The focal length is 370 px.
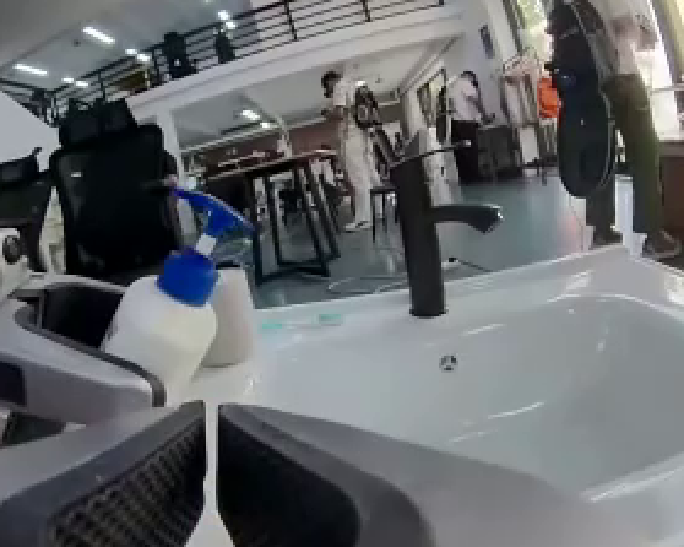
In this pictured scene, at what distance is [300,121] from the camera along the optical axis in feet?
24.79

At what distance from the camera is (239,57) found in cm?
572.7

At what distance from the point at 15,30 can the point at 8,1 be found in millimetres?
795

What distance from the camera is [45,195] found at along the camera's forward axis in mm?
1333

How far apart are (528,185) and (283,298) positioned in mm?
3788

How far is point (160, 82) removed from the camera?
5.95m

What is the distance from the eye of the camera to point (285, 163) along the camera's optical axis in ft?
7.38

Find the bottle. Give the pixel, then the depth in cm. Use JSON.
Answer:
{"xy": [170, 300], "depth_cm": 17.2}

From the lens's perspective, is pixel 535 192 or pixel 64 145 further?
pixel 535 192

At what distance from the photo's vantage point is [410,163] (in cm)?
40.7

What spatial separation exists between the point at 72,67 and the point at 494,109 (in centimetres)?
831.5

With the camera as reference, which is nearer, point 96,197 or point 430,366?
point 430,366

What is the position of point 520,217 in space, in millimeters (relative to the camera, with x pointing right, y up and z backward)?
(1491, 427, -3097)

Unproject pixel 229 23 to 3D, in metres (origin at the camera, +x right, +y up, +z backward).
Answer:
(-1.834, 4.671, -5.700)

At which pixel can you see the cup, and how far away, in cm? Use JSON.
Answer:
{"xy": [229, 305], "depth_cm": 38.3}

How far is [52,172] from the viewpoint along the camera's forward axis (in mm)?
1216

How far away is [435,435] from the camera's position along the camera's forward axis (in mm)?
389

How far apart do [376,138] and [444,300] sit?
3602mm

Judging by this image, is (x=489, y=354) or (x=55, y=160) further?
(x=55, y=160)
